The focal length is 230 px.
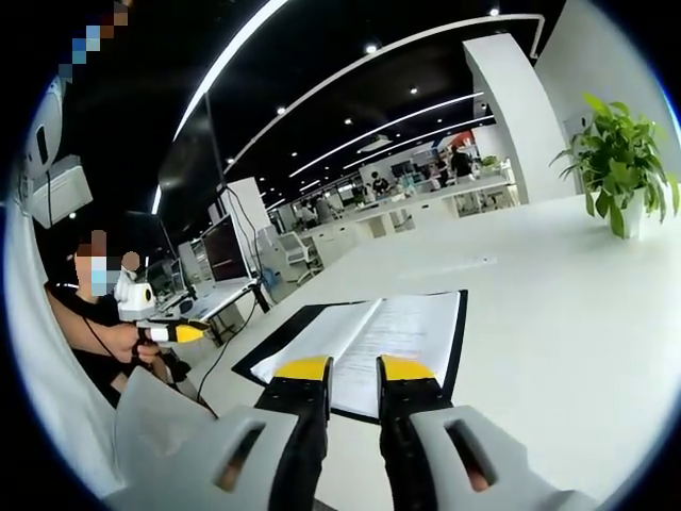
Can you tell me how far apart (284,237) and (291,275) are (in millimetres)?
676

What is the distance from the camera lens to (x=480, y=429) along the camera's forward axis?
0.045 metres

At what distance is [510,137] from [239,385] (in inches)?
120.71

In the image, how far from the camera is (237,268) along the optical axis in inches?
28.48

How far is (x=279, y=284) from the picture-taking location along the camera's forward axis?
4.055 metres

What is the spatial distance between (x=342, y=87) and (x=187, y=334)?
3.918 metres

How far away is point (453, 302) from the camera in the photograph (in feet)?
1.326

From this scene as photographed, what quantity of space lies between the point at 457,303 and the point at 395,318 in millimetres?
125

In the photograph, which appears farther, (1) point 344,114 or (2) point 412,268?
(1) point 344,114

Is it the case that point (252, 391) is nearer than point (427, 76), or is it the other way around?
point (252, 391)

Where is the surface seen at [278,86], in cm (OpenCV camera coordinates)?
(-97.6, -234.8, 225.8)

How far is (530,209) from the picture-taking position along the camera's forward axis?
0.733 metres

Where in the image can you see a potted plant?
[623, 169]

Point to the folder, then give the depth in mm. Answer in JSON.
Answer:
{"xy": [452, 342], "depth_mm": 307}

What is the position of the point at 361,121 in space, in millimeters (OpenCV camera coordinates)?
(241, -3064, 4308)

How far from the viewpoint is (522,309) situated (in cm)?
29.3

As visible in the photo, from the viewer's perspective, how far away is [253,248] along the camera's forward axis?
434.7 centimetres

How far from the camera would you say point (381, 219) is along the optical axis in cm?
348.8

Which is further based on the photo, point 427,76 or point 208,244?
point 427,76
